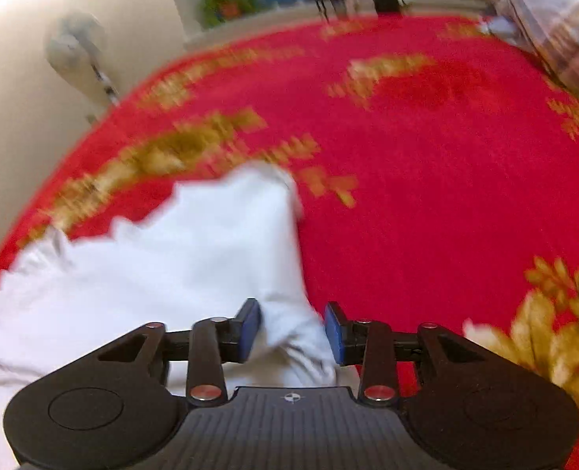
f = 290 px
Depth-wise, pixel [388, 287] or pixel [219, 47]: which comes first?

pixel [388, 287]

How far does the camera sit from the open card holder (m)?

no open card holder in this image

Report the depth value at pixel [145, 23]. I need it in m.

1.373 m

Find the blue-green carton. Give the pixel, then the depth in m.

blue-green carton not visible

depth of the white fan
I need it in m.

1.183 m

